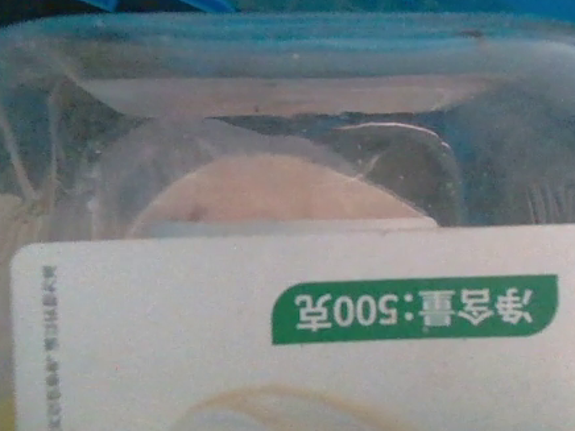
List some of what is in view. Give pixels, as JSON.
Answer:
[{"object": "clear plastic package", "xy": [307, 303]}]

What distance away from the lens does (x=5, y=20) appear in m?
0.421

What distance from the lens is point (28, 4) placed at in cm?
41.3

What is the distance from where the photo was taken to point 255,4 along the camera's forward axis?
44.0cm

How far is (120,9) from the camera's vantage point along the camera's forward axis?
428mm

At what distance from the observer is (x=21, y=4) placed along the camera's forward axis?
413 millimetres

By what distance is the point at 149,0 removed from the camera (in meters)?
0.425
